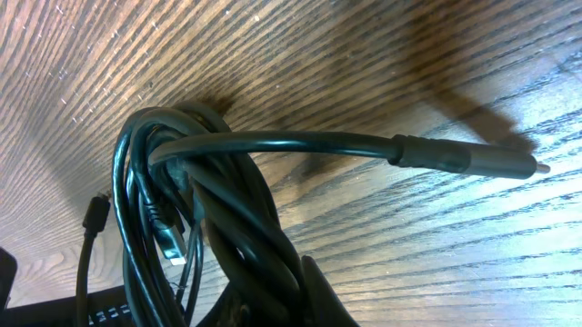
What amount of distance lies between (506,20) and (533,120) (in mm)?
27

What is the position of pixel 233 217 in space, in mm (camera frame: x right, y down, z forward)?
(-14, 15, 77)

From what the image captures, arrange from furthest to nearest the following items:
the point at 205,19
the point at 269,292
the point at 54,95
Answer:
the point at 54,95 → the point at 205,19 → the point at 269,292

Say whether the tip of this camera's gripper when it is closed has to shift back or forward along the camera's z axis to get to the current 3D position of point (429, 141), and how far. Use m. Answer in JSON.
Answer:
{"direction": "back", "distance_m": 0.023}

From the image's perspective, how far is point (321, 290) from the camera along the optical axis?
69mm

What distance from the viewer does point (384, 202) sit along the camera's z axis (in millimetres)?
108

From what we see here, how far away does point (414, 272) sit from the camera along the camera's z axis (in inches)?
4.77

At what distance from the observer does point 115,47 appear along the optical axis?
0.388 ft

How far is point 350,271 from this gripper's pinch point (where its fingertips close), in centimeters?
5.4

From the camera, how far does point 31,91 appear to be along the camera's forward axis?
162 mm

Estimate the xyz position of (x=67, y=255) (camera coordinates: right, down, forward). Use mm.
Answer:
(-243, 103, 321)

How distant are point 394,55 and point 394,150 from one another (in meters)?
0.028

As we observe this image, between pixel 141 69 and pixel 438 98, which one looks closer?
pixel 438 98

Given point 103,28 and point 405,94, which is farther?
point 103,28

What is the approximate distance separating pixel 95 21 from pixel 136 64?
22mm

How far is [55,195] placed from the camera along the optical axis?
0.776ft

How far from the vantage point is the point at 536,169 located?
0.264ft

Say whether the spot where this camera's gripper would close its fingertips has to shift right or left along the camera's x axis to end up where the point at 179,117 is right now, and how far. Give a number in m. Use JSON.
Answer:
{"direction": "left", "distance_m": 0.033}

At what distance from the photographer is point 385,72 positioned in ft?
0.270

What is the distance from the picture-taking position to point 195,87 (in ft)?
0.371

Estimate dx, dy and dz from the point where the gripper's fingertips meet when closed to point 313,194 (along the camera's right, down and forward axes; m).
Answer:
(0.010, -0.021, 0.025)

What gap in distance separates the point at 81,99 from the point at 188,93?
7.3cm

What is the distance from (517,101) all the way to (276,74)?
67 millimetres

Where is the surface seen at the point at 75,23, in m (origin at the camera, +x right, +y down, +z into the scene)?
(-0.088, -0.057, 0.120)

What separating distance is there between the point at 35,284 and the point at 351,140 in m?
0.672

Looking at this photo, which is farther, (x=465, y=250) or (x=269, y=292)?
(x=465, y=250)

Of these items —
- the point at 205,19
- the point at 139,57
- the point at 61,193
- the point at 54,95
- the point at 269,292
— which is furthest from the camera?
the point at 61,193
